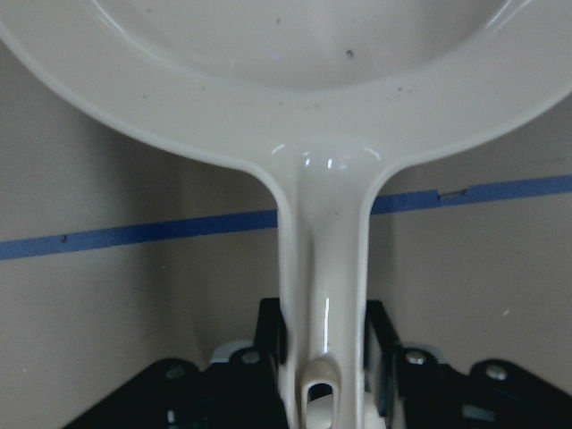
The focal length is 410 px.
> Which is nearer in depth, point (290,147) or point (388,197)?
Point (290,147) is closer.
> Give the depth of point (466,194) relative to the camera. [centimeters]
20.9 cm from the camera.
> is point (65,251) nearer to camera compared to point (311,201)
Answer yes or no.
no
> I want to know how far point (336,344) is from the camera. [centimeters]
It's roughly 14.0 cm from the lens.
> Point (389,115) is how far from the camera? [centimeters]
Approximately 15.7 cm.
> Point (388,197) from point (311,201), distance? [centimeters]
~7.6 cm
